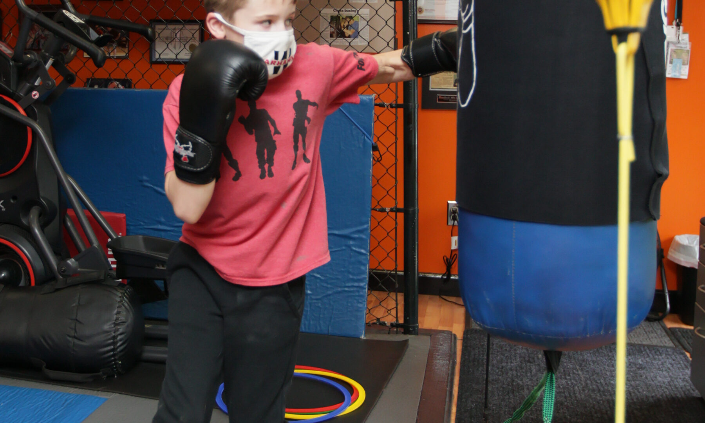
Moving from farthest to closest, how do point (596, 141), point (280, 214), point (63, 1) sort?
point (63, 1)
point (280, 214)
point (596, 141)

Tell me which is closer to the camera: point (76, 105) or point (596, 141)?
point (596, 141)

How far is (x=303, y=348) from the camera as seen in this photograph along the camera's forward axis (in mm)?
2166

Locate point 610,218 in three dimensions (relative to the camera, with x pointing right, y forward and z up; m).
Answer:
(0.47, 0.98, -0.01)

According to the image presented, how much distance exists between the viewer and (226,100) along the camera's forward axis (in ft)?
3.13

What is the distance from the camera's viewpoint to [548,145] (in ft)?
3.13

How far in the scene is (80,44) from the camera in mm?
2045

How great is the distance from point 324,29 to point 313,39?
104mm

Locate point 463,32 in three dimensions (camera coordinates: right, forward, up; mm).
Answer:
(221, 1079, 358)

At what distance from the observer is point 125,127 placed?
245 centimetres

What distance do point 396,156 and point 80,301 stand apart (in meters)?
1.32

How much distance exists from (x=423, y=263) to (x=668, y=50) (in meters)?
1.78

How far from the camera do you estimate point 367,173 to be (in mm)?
2281

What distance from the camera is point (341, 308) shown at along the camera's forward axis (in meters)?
2.31

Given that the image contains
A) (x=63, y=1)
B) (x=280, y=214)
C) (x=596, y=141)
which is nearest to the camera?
(x=596, y=141)

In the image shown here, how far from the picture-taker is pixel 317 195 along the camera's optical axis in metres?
1.22

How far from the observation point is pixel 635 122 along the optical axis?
94 centimetres

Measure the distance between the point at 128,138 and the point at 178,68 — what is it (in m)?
1.32

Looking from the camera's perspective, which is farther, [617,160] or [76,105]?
[76,105]

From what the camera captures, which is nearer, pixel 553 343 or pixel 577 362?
pixel 553 343

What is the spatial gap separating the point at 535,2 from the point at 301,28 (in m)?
2.50

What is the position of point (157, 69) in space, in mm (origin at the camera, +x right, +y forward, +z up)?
(-1339, 3705, 971)

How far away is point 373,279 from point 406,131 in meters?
1.35
